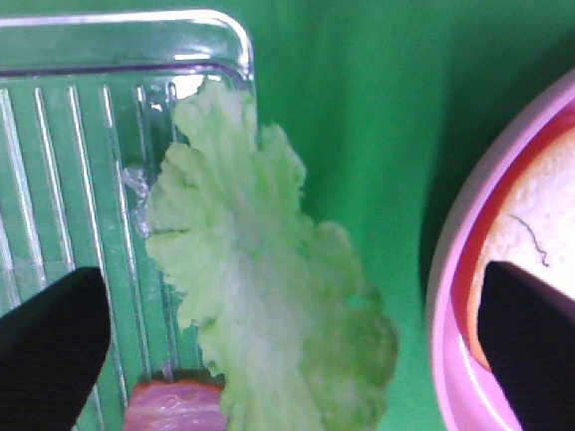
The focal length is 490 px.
The bread near (552, 223): left or right of the hand?
Answer: Right.
Suppose you drive the end effector forward by 0.03 meters. Would you still come up short of the bread near (552, 223)?
Answer: Yes.
